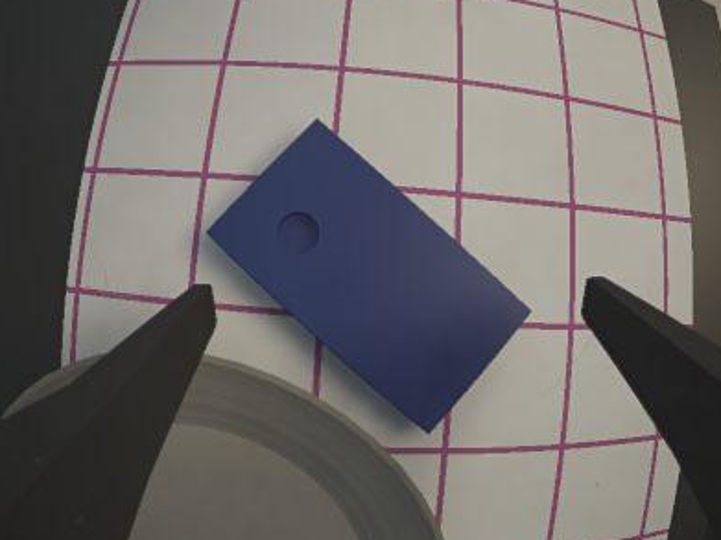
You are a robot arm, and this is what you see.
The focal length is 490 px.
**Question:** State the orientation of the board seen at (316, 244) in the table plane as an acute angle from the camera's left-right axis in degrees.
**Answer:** 42°

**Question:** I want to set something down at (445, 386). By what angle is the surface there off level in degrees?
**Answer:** 0°

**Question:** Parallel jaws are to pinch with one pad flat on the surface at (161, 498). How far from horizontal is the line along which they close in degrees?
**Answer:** 90°

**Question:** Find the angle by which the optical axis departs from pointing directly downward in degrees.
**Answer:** 6°

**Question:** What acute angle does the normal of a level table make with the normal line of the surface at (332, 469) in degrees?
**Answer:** 35°

